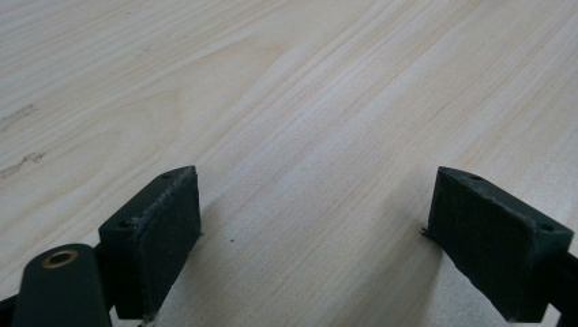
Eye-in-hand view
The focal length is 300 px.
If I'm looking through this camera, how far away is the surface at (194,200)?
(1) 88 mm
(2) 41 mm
(1)
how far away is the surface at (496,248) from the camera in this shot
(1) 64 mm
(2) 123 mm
(1)
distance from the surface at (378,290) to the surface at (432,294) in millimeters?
18 mm.
